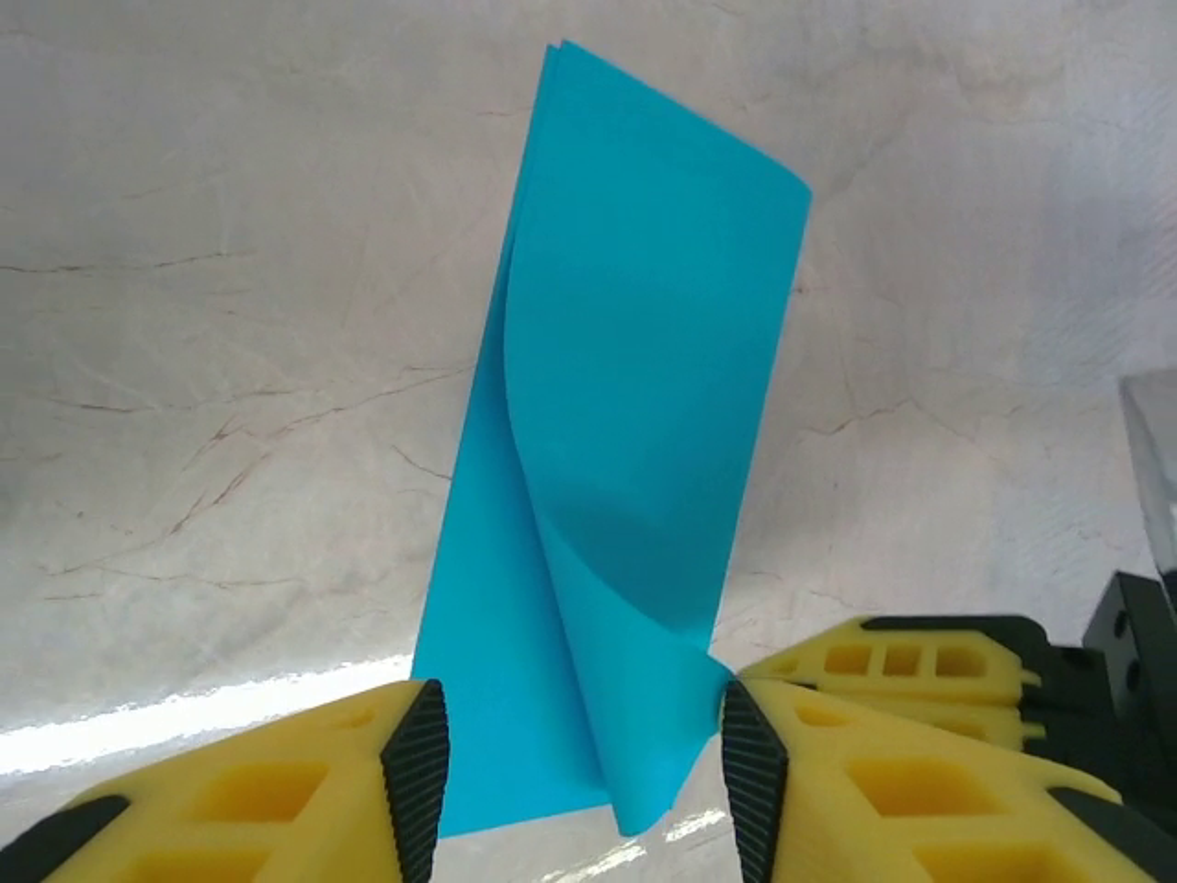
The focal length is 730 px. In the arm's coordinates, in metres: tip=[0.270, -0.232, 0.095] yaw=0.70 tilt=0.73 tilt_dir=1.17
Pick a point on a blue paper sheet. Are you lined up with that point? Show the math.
Blue paper sheet: pixel (651, 247)
Spot straight below the gripper: (351, 567)
Error right in the image ≈ 0.083 m
Error up in the image ≈ 0.072 m
Image right, in the arm's axes = (cos(yaw), sin(yaw)) = (cos(0.70), sin(0.70)) = (0.765, 0.644)
Image up, in the arm's axes = (-sin(yaw), cos(yaw)) = (-0.644, 0.765)
Move = error right * image right + error up * image up = 0.083 * (0.765, 0.644) + 0.072 * (-0.644, 0.765) = (0.017, 0.109) m
Target = tip + move = (0.270, -0.232) + (0.017, 0.109) = (0.287, -0.123) m
Length of the move = sqrt(0.017^2 + 0.109^2) = 0.110 m
Lined up (within 0.02 m)? 0.110 >= 0.02, so no
